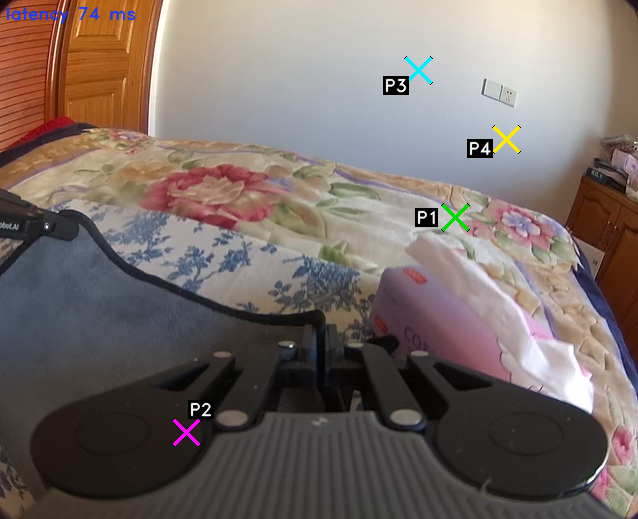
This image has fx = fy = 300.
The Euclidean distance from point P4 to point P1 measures 999 millimeters.
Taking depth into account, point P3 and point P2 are 1499 millimeters apart.
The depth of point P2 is 48 millimeters.
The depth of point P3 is 1119 millimeters.
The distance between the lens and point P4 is 1137 millimeters.
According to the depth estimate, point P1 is 549 millimeters from the camera.
